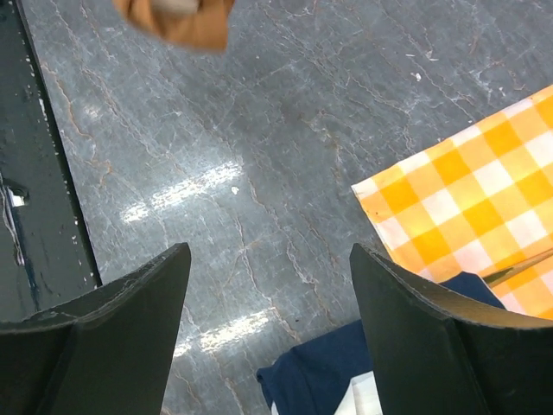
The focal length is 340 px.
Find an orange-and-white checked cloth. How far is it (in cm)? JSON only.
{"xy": [465, 205], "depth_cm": 28.9}
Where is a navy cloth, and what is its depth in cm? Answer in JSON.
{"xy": [306, 382], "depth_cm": 26.5}
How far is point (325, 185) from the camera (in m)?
0.31
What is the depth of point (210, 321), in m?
0.30
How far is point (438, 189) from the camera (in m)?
0.29
